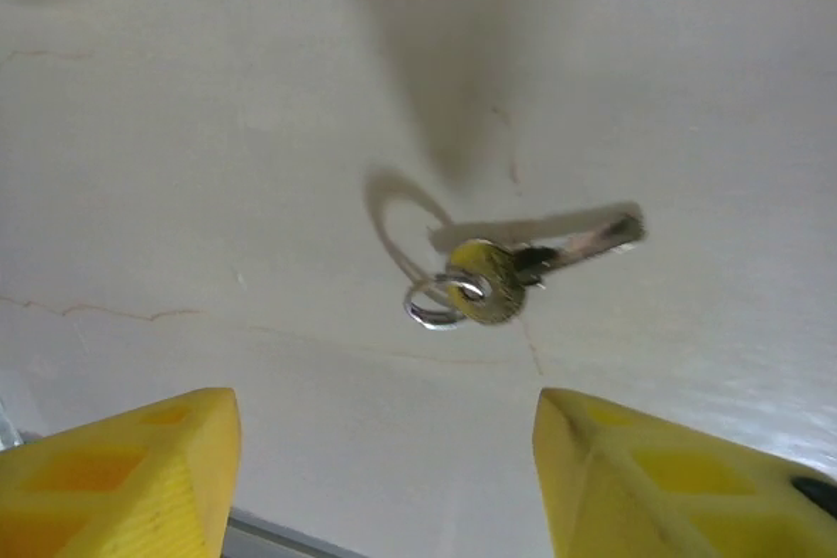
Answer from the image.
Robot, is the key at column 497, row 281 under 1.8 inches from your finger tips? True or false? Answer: true
